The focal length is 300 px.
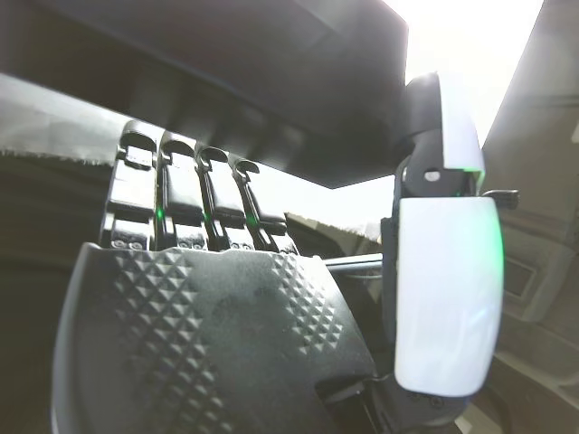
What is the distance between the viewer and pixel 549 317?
1.473 m

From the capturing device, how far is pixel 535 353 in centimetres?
147.2

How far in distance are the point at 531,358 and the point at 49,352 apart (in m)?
1.914

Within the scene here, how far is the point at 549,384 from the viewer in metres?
1.401

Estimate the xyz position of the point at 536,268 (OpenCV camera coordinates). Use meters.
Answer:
(1.206, 0.150, 1.494)

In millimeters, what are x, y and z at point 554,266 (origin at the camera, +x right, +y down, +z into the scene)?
(1276, 139, 1467)

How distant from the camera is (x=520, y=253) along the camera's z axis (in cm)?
153.7

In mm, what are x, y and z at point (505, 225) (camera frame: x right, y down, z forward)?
(1105, -70, 1590)

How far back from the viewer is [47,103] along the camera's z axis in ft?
0.977

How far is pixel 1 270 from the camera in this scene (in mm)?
438

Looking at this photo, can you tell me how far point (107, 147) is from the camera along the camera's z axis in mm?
360

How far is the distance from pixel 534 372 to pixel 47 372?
1907mm

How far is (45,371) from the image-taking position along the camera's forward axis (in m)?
0.400

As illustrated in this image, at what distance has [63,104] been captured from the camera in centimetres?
30.5
